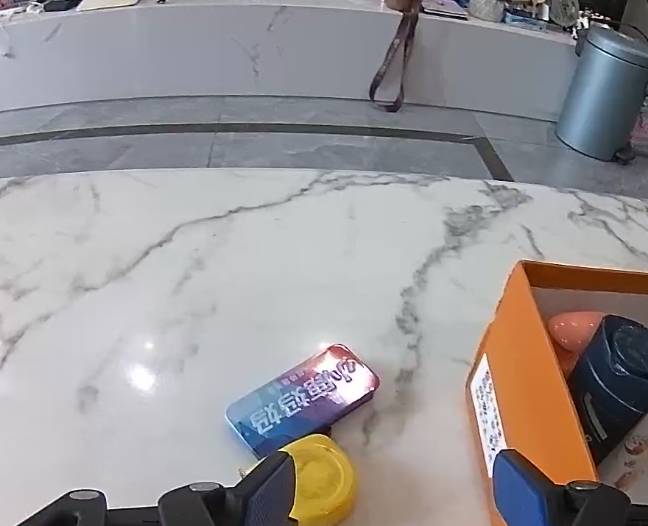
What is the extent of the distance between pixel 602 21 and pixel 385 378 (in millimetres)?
1814

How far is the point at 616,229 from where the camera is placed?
508 mm

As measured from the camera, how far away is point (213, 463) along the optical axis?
28.6cm

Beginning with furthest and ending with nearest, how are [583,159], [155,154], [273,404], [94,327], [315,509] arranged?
1. [583,159]
2. [155,154]
3. [94,327]
4. [273,404]
5. [315,509]

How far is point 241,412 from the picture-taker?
0.298 meters

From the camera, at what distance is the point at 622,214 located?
53.6 cm

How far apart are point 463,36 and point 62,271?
145.0 cm

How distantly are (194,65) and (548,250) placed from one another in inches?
52.24

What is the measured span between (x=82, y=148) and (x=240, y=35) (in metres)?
0.533

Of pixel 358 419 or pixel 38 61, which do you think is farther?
pixel 38 61

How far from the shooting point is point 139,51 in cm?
145.8

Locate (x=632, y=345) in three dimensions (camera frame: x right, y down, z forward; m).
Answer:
(0.129, 0.032, 0.203)

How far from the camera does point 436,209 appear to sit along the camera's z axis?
49.7cm

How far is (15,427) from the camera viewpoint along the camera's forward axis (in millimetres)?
288

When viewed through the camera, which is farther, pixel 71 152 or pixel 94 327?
pixel 71 152

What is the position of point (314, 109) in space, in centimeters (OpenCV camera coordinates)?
(-3.6, -44.8, 156.5)

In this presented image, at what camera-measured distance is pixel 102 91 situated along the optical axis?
151.9 cm
